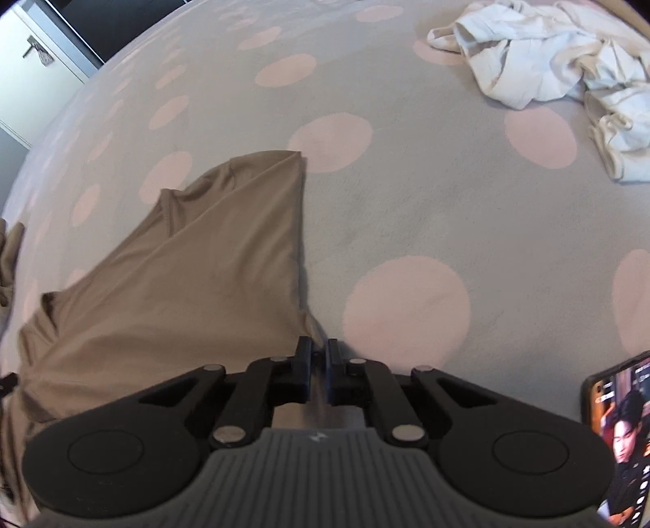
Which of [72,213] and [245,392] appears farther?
[72,213]

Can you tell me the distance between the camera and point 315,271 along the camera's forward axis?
0.623 feet

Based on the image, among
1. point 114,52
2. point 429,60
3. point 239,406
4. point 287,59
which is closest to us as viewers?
point 239,406

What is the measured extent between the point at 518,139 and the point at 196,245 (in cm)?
26.0

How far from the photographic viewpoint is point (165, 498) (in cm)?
3.5

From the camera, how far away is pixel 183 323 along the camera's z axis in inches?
7.69

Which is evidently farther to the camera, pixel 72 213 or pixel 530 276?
pixel 72 213

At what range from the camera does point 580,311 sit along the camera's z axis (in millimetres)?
131

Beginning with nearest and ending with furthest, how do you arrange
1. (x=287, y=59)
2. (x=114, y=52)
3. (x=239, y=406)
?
(x=239, y=406), (x=287, y=59), (x=114, y=52)

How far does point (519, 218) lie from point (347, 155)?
131mm

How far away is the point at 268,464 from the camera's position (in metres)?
0.047

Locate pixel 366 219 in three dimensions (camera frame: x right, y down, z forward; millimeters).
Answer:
(30, -35, 193)

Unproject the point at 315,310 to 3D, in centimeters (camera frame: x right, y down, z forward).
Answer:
(-0.3, 2.2, 18.1)

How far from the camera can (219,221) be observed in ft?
0.720

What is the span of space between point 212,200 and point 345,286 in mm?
137

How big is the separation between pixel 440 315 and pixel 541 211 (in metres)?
0.101

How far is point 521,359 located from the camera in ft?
0.444

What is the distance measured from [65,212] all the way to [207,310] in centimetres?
39.7

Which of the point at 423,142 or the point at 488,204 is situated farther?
the point at 423,142

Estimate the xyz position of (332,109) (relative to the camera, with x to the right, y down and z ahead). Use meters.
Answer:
(0.011, -0.145, 0.242)

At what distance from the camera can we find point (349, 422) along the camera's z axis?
0.135 m

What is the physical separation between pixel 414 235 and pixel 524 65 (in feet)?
0.649

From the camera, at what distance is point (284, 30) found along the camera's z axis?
0.349 metres
